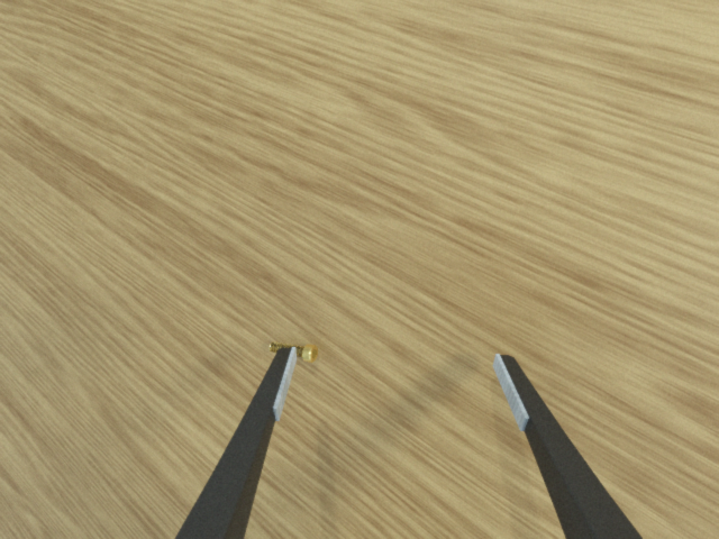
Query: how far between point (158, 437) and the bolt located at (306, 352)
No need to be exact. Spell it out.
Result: thirteen centimetres
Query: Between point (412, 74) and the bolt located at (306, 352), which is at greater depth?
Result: the bolt located at (306, 352)
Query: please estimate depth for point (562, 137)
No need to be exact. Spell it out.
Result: eleven centimetres
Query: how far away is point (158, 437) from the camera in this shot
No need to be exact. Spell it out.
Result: twenty-one centimetres
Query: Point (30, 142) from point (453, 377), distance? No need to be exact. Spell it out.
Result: thirty centimetres
